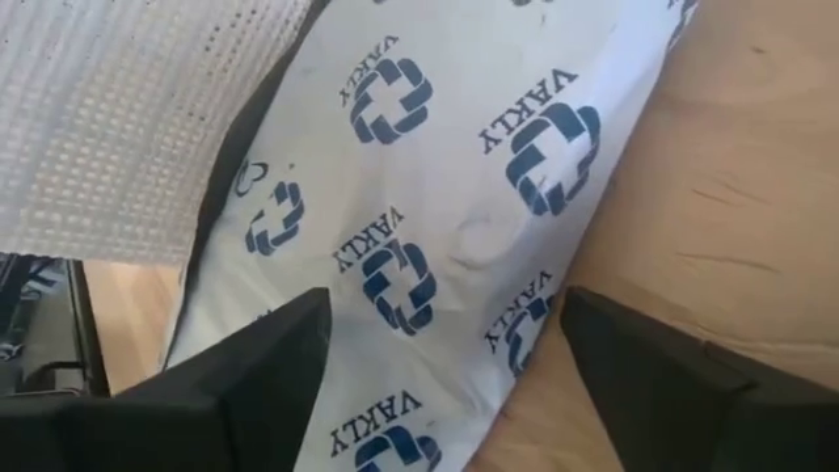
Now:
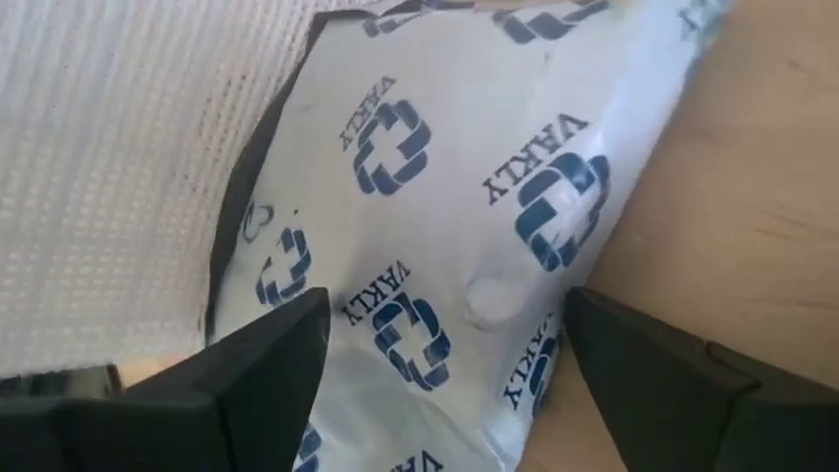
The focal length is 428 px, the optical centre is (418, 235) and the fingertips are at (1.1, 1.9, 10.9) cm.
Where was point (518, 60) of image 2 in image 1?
[515, 21]
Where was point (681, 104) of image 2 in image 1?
[664, 70]
